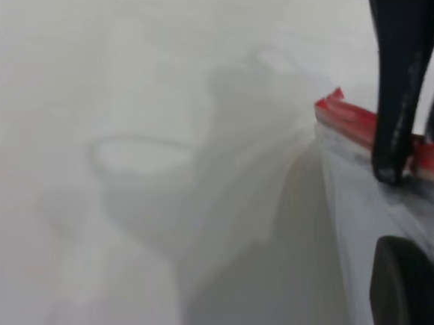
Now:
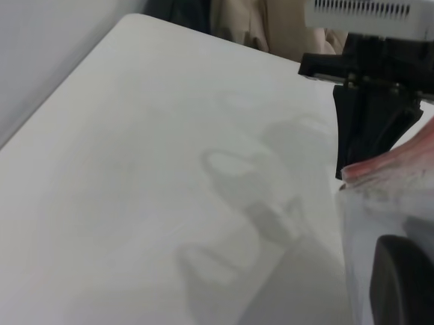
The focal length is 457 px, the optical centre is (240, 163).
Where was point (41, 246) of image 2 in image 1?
out of view
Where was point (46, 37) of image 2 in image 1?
out of view
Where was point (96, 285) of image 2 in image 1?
[12, 204]
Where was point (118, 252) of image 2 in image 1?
[38, 165]
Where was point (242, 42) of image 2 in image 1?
out of view
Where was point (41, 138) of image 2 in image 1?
out of view
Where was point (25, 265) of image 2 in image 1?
out of view
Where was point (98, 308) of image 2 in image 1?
[15, 229]
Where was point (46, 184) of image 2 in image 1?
out of view
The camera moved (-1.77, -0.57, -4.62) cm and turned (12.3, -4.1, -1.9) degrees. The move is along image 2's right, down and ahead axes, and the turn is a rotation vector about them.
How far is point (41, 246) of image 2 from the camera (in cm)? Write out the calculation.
Same point in image 1: out of view, so can't triangulate
Estimated depth ≈ 32.9 cm
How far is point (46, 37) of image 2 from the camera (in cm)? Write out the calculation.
Same point in image 1: out of view, so can't triangulate
Estimated depth ≈ 46.9 cm
